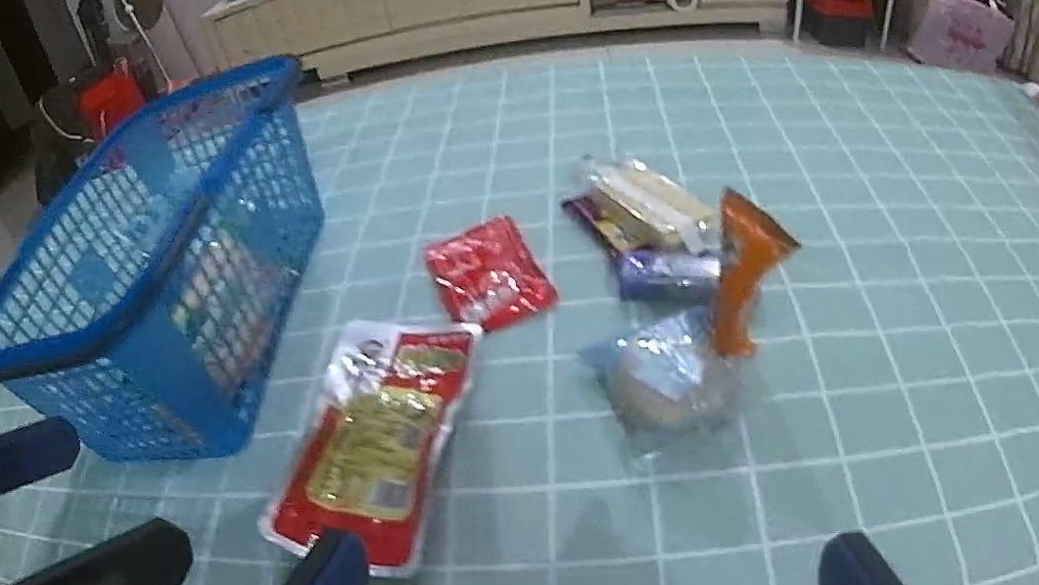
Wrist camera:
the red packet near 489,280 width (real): 5 centimeters.
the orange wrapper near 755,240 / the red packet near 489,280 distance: 15 centimeters.
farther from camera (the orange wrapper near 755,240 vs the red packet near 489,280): The red packet.
